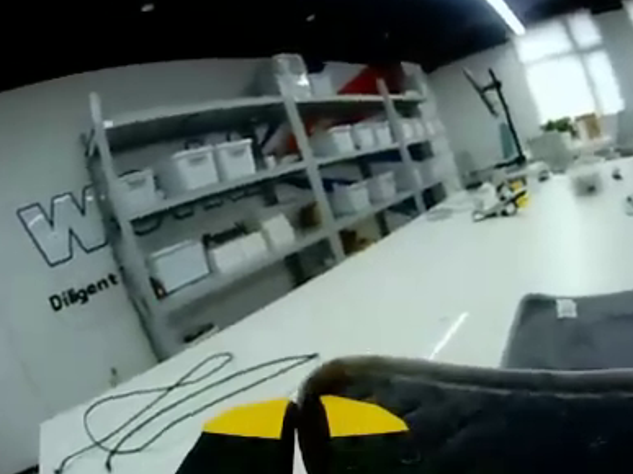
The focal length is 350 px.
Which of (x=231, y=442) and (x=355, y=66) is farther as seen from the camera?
(x=355, y=66)

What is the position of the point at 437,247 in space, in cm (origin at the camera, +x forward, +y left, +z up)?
(101.1, -37.1, -3.2)

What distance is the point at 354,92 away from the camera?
14.150ft

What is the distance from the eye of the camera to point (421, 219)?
1.542 meters

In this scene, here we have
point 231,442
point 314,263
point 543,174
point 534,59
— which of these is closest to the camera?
point 231,442

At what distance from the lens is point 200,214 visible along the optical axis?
2695 mm

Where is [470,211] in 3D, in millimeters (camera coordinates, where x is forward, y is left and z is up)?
(1354, -651, 108)

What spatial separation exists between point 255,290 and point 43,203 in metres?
1.864

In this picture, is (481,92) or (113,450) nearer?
(113,450)

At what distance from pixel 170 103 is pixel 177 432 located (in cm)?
281.8

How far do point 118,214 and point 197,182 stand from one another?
539 mm

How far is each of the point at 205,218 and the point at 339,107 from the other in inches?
68.42

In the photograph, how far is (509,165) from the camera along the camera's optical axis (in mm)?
1864

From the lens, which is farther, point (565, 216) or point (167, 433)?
point (565, 216)

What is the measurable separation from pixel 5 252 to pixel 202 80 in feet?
7.344

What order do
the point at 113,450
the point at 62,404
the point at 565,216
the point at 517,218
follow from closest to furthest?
the point at 113,450, the point at 565,216, the point at 517,218, the point at 62,404

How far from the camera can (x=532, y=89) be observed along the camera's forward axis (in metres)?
4.488

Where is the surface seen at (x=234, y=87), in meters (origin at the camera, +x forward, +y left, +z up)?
(3.083, 0.787, 1.468)

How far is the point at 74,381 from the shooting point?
180.5 centimetres

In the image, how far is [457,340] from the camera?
0.484 metres

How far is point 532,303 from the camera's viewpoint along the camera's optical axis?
0.448 metres

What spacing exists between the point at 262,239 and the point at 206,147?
0.864 m

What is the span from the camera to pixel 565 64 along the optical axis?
3.955 metres
